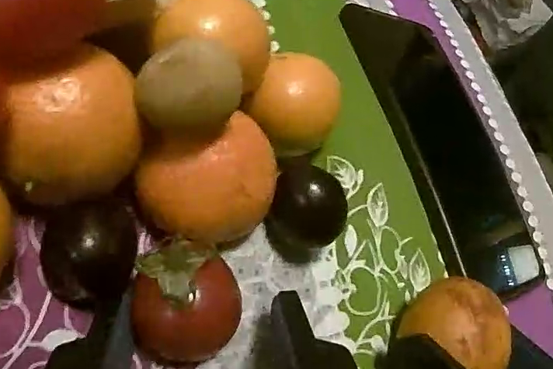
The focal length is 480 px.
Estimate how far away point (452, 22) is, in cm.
28.4
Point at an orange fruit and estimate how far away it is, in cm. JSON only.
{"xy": [203, 189], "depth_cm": 11.9}
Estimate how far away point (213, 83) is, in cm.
10.8
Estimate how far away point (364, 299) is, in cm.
14.7
